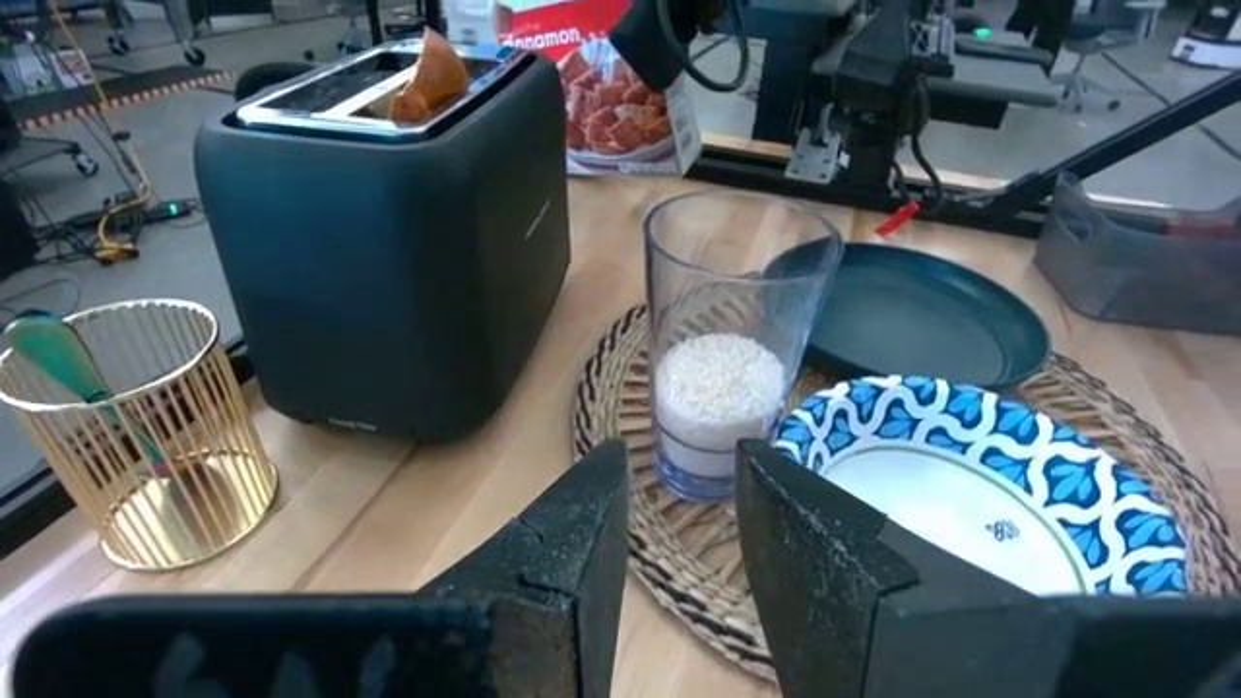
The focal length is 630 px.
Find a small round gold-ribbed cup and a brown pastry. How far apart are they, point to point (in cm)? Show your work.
Small round gold-ribbed cup: at (158, 458), depth ~ 27.2 cm
Brown pastry: at (437, 84), depth ~ 31.6 cm
Gap in the image plane ~ 21.3 cm
Depth gap = 31.6 - 27.2 = 4.4 cm
Straight-line distance = sqrt(gap in the image plane**2 + depth gap**2) = sqrt(21.3**2 + 4.4**2) = 21.7 cm
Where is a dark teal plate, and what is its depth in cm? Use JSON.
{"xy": [920, 318], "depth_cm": 48.7}
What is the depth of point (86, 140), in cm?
292.5
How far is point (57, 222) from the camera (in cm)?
227.7
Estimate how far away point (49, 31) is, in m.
3.070
